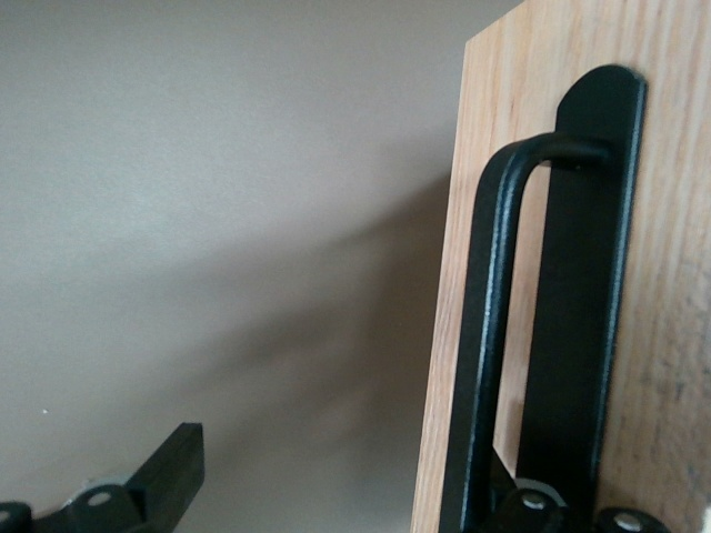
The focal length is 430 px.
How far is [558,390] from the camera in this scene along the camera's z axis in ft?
0.399

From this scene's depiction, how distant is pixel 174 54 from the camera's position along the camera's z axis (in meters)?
0.308

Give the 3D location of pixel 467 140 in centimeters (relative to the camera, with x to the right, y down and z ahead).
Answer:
(4.6, -5.6, 18.2)

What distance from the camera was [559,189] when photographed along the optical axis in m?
0.127

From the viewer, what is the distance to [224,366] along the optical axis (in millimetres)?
344

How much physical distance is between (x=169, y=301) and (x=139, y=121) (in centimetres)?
13.2

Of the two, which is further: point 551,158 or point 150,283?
point 150,283

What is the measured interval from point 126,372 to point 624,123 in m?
0.342

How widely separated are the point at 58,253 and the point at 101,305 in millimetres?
46

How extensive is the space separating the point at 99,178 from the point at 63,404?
166 mm

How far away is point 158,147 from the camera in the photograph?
31.1cm

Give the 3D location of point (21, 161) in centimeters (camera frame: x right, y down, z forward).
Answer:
(-22.7, -7.5, 28.8)

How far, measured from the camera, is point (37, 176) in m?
0.292

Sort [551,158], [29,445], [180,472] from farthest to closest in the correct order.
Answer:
1. [29,445]
2. [180,472]
3. [551,158]

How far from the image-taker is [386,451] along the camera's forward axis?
39.4cm

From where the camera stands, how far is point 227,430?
35.0cm

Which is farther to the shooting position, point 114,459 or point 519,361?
point 114,459

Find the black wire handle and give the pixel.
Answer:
(489,333)
